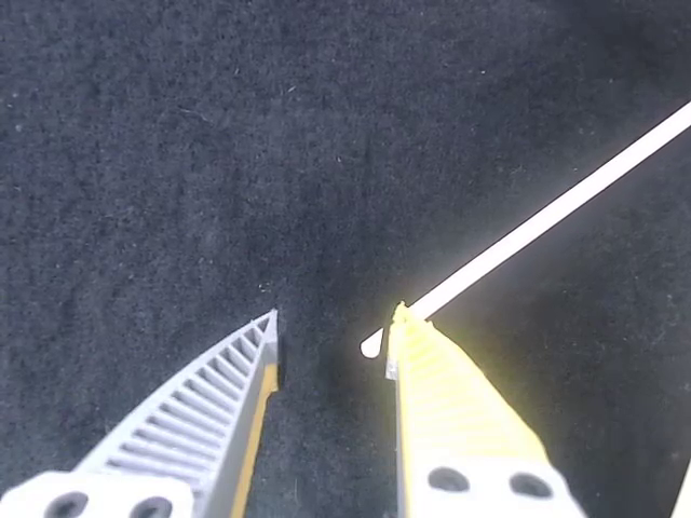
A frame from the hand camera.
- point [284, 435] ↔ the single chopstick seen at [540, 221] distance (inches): 4.0
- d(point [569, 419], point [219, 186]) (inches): 5.0
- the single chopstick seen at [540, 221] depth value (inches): 6.0
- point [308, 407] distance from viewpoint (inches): 5.8
